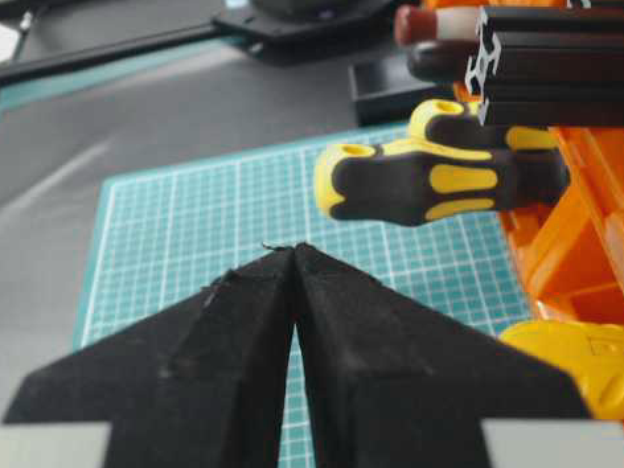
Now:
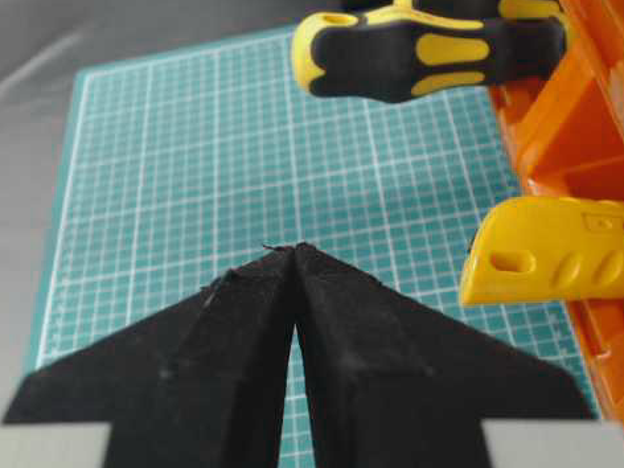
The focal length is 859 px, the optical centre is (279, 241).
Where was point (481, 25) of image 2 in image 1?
[490, 156]
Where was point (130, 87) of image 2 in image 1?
[154, 196]
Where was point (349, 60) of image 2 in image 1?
[367, 187]
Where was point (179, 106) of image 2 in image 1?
[201, 214]
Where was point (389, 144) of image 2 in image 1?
[403, 254]
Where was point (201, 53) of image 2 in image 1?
[223, 164]
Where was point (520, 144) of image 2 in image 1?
[528, 266]
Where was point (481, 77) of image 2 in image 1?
[491, 203]
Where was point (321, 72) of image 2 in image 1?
[342, 198]
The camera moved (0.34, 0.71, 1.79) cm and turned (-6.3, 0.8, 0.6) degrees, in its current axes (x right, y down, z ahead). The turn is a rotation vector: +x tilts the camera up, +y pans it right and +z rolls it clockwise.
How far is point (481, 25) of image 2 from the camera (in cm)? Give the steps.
Match in image 1: (490, 156)
Lens distortion: small
Without the rotation = (490, 156) rotated by (6.3, -0.8, -0.6) degrees = (479, 57)
Parallax in y = 57 − 25 = 32 px
Pixels from centre = 57 − 241 = -184 px
Depth = (focal length × move down − pixels from centre × move ahead) / parallax = (859 × 0.71 − (-184) × 1.79) / 32 = (609.89 − (-329.36)) / 32 = 939.25 / 32 = 29.4 cm
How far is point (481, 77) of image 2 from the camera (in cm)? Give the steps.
Match in image 1: (491, 203)
Lens distortion: small
Without the rotation = (491, 203) rotated by (6.3, -0.8, -0.6) degrees = (480, 106)
Parallax in y = 106 − 77 = 29 px
Pixels from centre = 106 − 241 = -135 px
Depth = (focal length × move down − pixels from centre × move ahead) / parallax = (859 × 0.71 − (-135) × 1.79) / 29 = (609.89 − (-241.65)) / 29 = 851.54 / 29 = 29.4 cm
